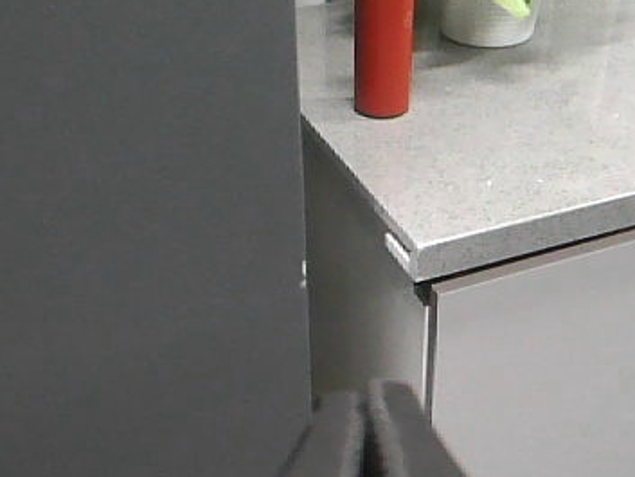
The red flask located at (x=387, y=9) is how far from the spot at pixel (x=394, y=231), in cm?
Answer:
roughly 25.1 centimeters
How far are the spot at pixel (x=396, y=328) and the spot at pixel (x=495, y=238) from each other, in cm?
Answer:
roughly 16.6 centimeters
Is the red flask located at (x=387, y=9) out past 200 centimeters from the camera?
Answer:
no
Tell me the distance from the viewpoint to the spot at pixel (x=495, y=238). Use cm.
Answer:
roughly 80.1 centimeters
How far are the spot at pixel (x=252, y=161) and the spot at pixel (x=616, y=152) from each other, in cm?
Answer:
roughly 46.4 centimeters
